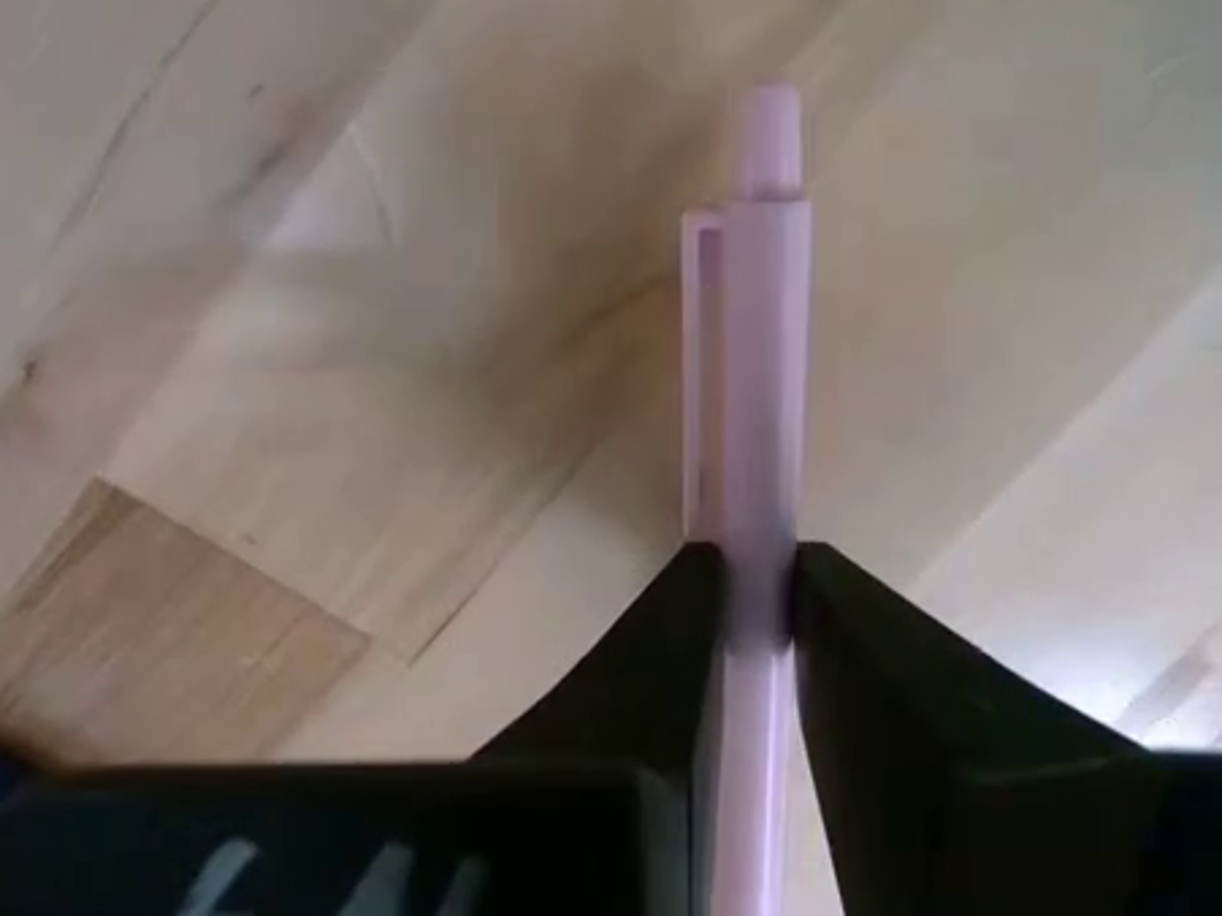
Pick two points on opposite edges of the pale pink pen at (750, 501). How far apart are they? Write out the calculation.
Physical size ≈ 1.4 cm
Edge pixels: (684, 501), (797, 501)
Size in the image = 797 - 684 = 113 px
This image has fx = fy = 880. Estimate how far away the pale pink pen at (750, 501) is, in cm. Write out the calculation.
Depth = focal length · physical size / size in the image = 880 · 1.4 / 113 = 10.9 cm
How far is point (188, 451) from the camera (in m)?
0.103
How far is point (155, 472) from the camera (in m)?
0.103
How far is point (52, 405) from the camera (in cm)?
9.9
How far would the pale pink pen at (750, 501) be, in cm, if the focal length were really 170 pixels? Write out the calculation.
Depth = focal length · physical size / size in the image = 170 · 1.4 / 113 = 2.1 cm
